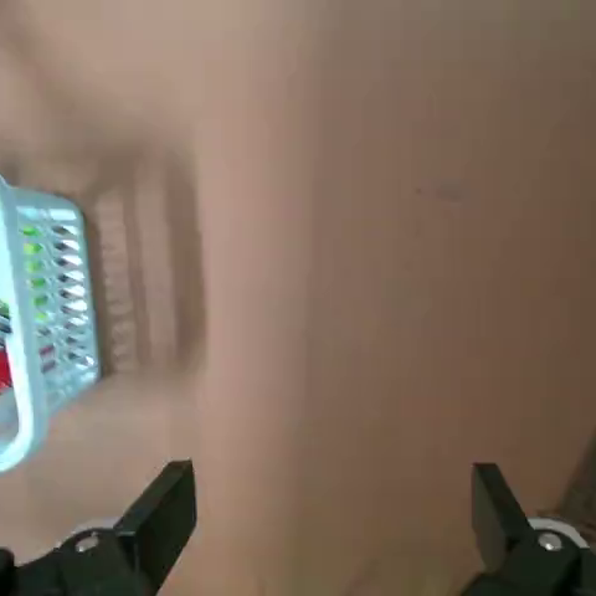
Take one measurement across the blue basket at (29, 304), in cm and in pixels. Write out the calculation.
True size ~ 28.1 cm
Edge pixels: (31, 190), (31, 451)
Size in the image = 451 - 190 = 261 px
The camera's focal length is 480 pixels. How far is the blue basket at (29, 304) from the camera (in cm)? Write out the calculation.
Depth = focal length * true size / size in the image = 480 * 28.1 / 261 = 51.7 cm
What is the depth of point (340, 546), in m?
0.694
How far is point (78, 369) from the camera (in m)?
0.602
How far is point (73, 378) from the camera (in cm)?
58.7
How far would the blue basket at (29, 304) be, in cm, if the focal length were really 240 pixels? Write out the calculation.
Depth = focal length * true size / size in the image = 240 * 28.1 / 261 = 25.8 cm
